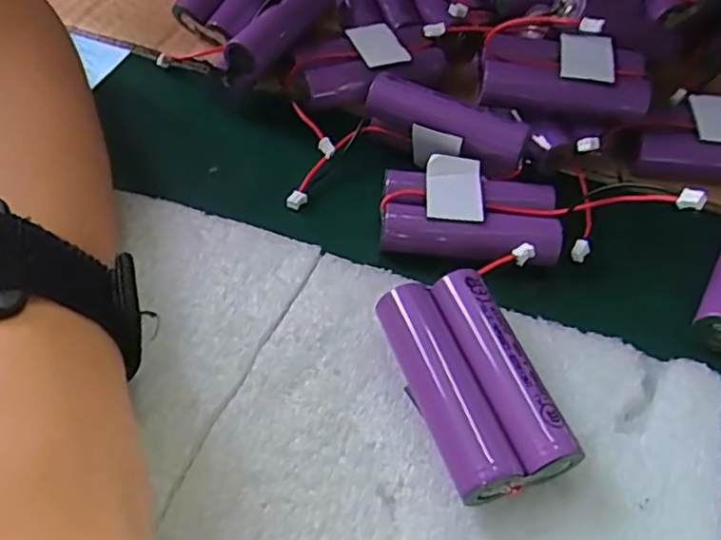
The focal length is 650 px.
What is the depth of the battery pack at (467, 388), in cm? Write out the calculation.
Opposite edges: (419, 283), (524, 485)
Real span ≈ 6.7 cm
Apparent span = √((524 - 419)² + (485 - 283)²) = 228 px
Depth = focal length · real span / apparent span = 650 · 6.7 / 228 = 19.1 cm
